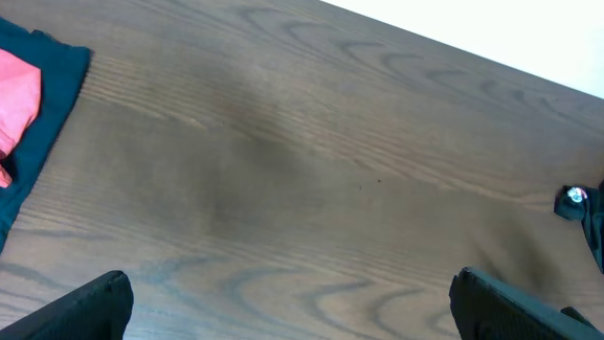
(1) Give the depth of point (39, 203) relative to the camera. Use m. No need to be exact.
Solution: Somewhere near 0.41 m.
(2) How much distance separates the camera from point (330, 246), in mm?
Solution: Its depth is about 505 mm.
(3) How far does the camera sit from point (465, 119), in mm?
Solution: About 689 mm from the camera.
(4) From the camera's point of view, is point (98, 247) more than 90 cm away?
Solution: no
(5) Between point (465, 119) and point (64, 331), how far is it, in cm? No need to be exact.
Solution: 74 cm
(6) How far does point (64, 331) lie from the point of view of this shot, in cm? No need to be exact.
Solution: Estimated at 7 cm.
